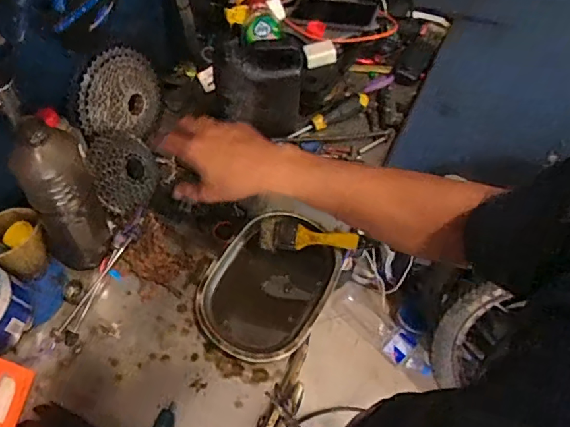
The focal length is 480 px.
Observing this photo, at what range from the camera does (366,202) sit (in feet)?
1.635

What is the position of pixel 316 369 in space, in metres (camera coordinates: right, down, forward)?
(0.091, 0.474, 1.524)

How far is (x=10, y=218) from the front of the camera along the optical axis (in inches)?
23.30

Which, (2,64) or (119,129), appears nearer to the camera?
(2,64)

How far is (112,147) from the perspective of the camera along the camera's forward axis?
2.170 feet

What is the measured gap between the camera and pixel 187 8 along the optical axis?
2.336ft

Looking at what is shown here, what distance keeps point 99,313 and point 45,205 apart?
0.595ft

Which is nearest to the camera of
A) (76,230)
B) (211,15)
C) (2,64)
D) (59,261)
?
(2,64)

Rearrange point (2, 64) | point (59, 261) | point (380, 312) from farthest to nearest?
1. point (380, 312)
2. point (59, 261)
3. point (2, 64)

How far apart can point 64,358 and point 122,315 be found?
3.43 inches

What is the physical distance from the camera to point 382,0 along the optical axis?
0.929 meters

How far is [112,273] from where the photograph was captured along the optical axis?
0.656 meters

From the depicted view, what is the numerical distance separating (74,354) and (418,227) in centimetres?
44.8

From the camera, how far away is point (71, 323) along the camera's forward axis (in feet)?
2.014

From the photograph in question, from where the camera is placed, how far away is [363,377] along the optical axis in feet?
5.042

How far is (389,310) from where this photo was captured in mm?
1480

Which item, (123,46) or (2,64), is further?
(123,46)

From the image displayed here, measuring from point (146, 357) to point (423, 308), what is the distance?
101.5cm

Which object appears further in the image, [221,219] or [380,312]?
[380,312]

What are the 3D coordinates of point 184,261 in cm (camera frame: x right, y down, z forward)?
(-14.6, 6.8, 68.1)

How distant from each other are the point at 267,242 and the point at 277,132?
23.3cm

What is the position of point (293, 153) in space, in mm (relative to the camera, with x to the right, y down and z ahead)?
(8, -65, 504)

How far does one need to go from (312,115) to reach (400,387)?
1050mm
